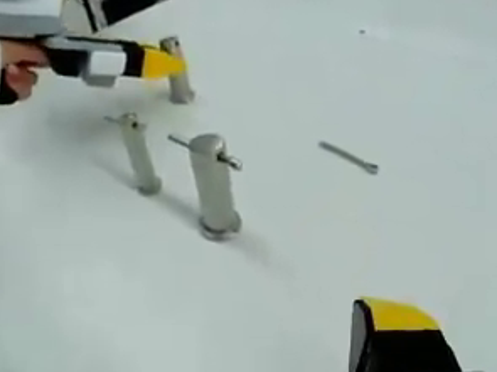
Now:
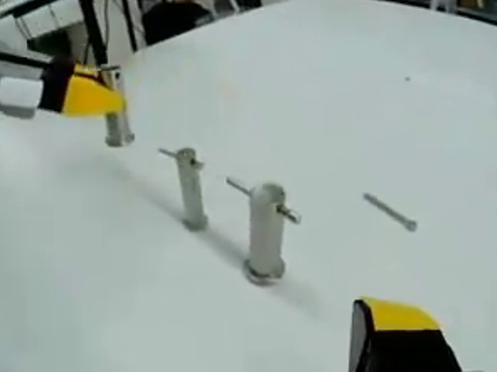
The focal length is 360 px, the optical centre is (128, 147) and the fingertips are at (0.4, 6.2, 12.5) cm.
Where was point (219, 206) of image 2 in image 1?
[166, 165]
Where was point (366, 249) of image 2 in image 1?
[324, 197]
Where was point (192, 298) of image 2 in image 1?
[148, 260]
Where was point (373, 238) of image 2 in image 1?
[331, 185]
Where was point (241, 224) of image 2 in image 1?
[187, 179]
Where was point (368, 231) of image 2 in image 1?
[325, 178]
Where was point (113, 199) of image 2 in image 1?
[67, 173]
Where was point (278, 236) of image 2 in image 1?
[227, 189]
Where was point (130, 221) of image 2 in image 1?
[86, 192]
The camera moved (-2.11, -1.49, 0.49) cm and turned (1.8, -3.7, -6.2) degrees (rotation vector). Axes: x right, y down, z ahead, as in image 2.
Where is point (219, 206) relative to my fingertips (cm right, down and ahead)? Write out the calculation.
In image 1: (166, 165)
Lens distortion: too large to triangulate
Depth by eye ≈ 27.1 cm
Right of the camera ≈ 7.1 cm
Down from the camera ≈ 4.5 cm
From the fingertips = (right, down, depth) - fingertips = (7.1, 4.5, 27.1) - (0.4, 6.2, 12.5) = (6.7, -1.7, 14.6) cm
If I closed now, would that point be between the fingertips? no
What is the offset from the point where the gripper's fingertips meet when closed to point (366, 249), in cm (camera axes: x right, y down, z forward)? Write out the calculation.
In image 1: (324, 197)
Lens distortion: too large to triangulate
Depth by eye ≈ 19.4 cm
Right of the camera ≈ 15.7 cm
Down from the camera ≈ 6.8 cm
From the fingertips = (right, down, depth) - fingertips = (15.7, 6.8, 19.4) - (0.4, 6.2, 12.5) = (15.3, 0.6, 6.9) cm
If I closed now, would that point be between the fingertips? no
